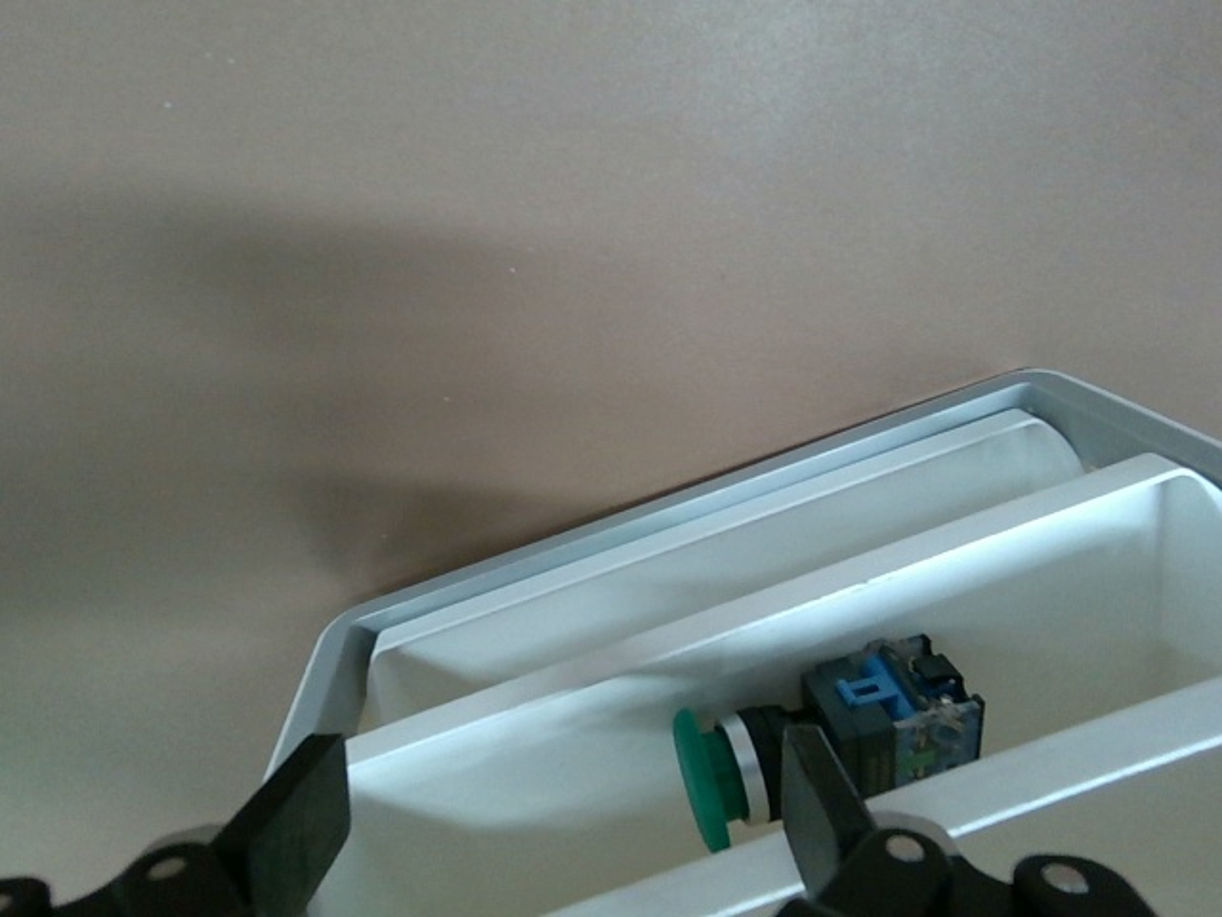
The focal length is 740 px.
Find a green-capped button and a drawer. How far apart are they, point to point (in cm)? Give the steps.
Green-capped button: at (716, 774), depth ≈ 18.8 cm
Drawer: at (575, 767), depth ≈ 20.5 cm
Offset across the image ≈ 3.7 cm
Depth offset = 20.5 − 18.8 = 1.7 cm
Distance = √(offset across the image² + depth offset²) = √(3.7² + 1.7²) = 4.1 cm
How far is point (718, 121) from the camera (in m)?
0.226
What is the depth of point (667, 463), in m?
0.277
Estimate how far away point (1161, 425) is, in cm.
21.3
